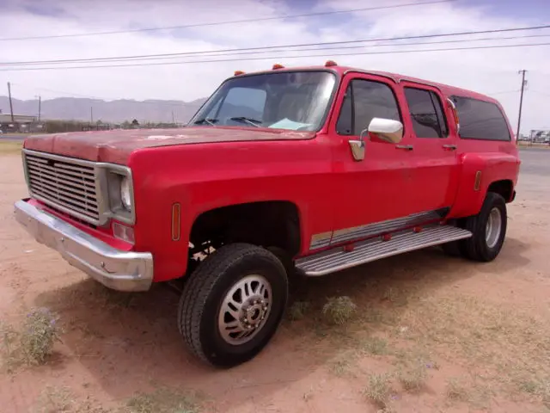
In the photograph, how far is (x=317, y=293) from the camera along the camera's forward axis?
173 inches

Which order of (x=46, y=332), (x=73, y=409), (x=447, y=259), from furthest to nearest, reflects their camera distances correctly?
(x=447, y=259) → (x=46, y=332) → (x=73, y=409)

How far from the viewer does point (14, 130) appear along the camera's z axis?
66.6 m

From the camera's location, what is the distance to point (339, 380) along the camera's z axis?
9.72 ft

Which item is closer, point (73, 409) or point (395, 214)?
point (73, 409)

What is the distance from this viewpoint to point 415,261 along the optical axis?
5609mm

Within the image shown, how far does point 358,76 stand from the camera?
4.00m

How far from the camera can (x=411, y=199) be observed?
4387 millimetres

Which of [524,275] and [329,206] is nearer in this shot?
[329,206]

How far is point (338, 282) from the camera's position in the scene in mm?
4711

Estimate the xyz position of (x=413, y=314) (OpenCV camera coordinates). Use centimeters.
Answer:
(120, 94, 397)

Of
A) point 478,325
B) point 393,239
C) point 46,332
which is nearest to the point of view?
point 46,332

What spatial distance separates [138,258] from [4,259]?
3.29 meters

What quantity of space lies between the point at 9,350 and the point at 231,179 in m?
1.95

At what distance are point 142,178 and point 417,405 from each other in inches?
81.6

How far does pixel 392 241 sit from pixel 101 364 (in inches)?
109

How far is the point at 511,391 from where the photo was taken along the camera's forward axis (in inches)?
113

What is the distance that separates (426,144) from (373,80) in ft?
2.93

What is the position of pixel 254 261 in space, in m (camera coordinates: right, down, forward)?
(-0.13, 0.36, 3.04)

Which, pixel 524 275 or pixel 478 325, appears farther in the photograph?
pixel 524 275

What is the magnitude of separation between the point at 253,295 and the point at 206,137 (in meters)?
1.12

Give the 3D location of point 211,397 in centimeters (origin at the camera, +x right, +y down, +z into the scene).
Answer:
(-38, 115, 276)

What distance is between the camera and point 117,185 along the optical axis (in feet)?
8.80
